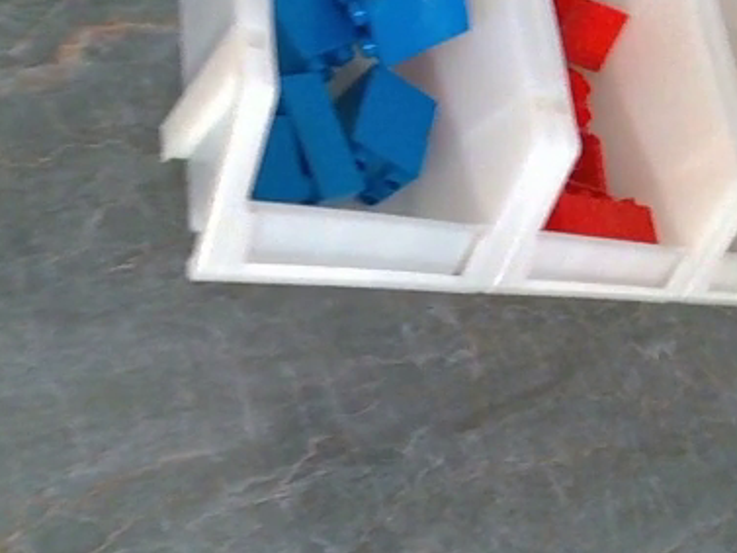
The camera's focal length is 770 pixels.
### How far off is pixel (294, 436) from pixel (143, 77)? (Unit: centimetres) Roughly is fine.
14 centimetres.

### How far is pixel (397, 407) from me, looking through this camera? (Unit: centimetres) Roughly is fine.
30 centimetres.

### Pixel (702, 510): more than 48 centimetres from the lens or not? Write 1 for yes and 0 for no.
0

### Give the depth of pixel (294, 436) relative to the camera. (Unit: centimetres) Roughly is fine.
28 centimetres.

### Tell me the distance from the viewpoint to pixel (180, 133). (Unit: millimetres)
265 millimetres.

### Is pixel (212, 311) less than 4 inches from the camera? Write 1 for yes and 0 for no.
0

